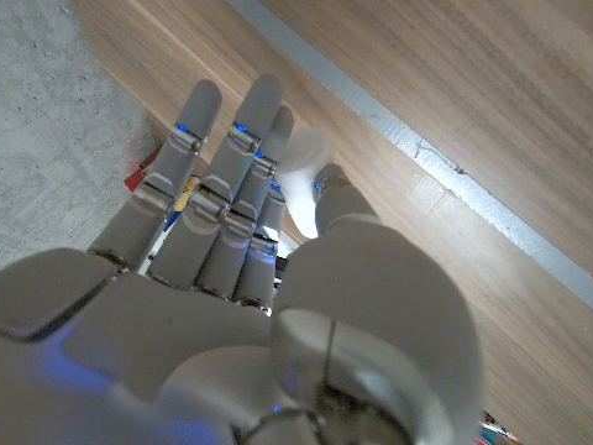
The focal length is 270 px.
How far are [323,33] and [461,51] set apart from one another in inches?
3.25

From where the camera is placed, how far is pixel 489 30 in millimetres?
151

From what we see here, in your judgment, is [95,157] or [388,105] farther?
[95,157]

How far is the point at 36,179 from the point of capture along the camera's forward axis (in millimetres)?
447

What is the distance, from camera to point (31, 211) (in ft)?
1.585

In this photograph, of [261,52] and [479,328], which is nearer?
[261,52]

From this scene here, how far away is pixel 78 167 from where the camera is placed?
528mm

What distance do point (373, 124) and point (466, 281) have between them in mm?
173

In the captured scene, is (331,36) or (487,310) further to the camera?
(487,310)

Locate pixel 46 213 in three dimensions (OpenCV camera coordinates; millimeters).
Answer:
(-545, -19, 523)

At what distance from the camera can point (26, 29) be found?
30.3 cm

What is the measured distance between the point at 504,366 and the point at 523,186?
25.6 centimetres

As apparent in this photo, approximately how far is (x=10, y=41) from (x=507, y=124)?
51.1cm

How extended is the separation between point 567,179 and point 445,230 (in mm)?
86

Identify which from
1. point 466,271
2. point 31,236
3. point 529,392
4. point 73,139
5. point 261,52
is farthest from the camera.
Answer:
point 31,236

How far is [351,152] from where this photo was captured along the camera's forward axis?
25.1 cm

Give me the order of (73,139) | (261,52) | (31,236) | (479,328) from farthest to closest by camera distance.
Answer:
(31,236)
(73,139)
(479,328)
(261,52)

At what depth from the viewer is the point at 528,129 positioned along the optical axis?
0.172 m

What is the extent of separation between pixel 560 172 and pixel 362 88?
122 mm

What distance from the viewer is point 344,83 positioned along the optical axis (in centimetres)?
20.9

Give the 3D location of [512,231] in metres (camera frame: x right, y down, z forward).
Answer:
(0.153, 0.007, 0.224)

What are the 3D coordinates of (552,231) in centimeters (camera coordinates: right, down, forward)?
(16.6, 0.6, 20.8)

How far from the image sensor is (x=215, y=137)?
1.173 feet
